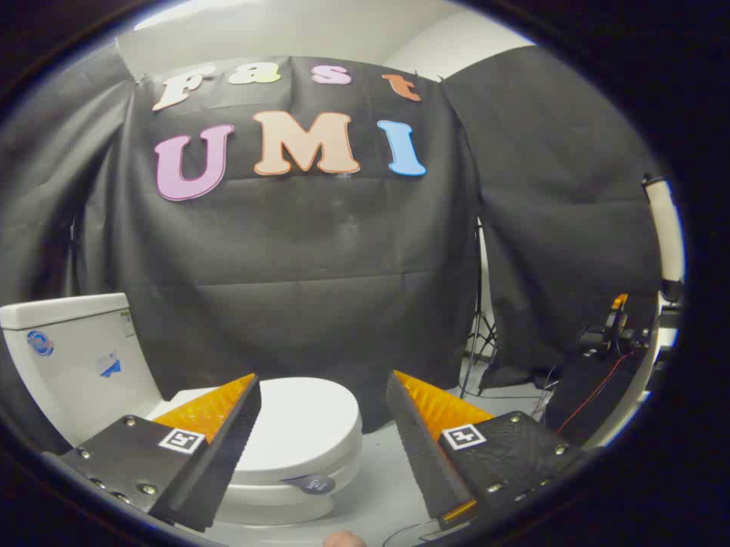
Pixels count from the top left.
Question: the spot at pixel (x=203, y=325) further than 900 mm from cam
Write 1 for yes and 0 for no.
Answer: 0

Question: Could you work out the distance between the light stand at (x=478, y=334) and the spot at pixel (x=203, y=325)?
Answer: 1047 mm

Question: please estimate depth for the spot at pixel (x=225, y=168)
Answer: 649 mm

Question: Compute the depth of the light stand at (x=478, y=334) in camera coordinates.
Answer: 969 mm

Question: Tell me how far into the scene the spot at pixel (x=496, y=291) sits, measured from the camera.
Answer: 961 mm

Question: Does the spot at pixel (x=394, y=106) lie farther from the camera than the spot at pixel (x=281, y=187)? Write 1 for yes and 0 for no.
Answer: 1

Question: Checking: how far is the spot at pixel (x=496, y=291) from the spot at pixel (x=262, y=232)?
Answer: 933 mm

